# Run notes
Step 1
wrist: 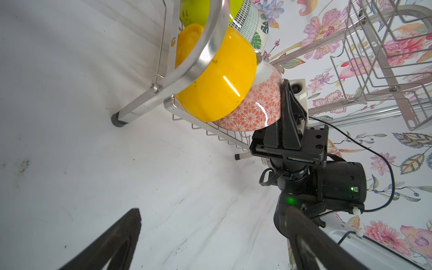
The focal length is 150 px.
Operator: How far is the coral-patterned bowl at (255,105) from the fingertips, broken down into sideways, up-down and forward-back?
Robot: right by 4.9 centimeters / up by 3.4 centimeters / forward by 10.7 centimeters
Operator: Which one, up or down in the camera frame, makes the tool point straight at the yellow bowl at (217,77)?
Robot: up
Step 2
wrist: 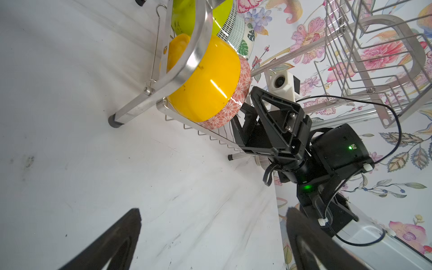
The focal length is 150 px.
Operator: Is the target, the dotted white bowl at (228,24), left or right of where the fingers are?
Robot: right
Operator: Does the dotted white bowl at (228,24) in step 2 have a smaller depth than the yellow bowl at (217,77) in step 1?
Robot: no
